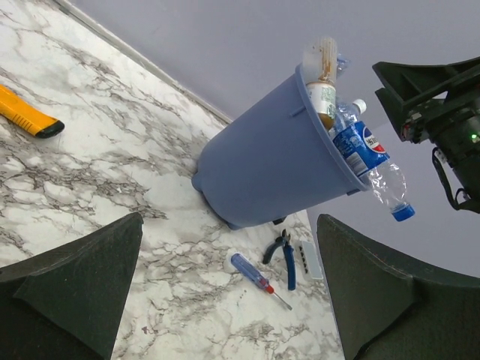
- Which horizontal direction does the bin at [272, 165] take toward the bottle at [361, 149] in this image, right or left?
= right
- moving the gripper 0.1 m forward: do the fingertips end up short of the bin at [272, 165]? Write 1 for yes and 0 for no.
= 1
